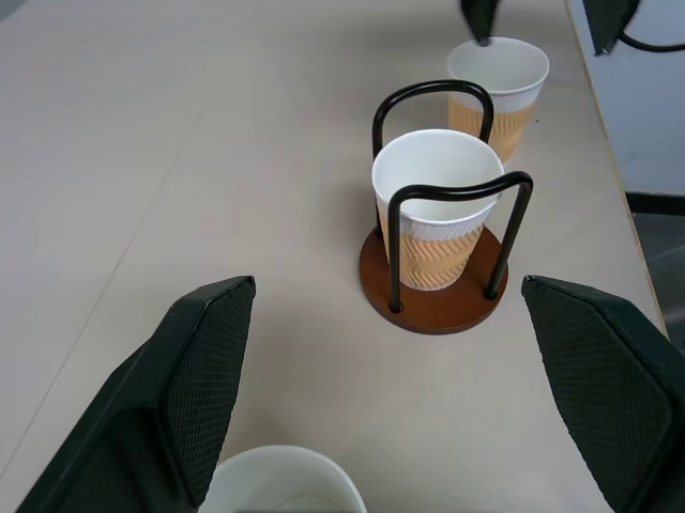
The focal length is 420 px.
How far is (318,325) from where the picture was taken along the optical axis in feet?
0.97

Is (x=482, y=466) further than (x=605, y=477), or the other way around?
(x=482, y=466)

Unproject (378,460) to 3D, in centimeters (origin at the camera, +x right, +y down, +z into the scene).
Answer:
(2.0, 11.8, 24.5)

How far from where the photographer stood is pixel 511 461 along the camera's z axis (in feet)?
0.78

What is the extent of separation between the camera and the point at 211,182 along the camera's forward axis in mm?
386

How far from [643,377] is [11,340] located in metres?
0.39

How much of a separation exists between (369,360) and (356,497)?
13.4cm

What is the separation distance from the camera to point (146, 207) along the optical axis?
376mm

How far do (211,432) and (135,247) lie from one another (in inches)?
12.50

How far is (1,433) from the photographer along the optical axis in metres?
0.28

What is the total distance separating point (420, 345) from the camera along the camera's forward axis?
0.28 meters

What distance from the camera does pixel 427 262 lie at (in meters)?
0.25

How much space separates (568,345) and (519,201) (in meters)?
0.14

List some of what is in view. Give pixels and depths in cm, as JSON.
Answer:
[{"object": "holder", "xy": [432, 310], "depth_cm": 28.3}]

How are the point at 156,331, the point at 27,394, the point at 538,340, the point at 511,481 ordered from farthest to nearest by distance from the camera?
the point at 27,394 → the point at 511,481 → the point at 538,340 → the point at 156,331

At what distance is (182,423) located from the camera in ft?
0.21

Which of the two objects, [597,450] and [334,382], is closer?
[597,450]

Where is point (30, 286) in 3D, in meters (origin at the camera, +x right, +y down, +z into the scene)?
(-0.255, 0.024, 0.341)
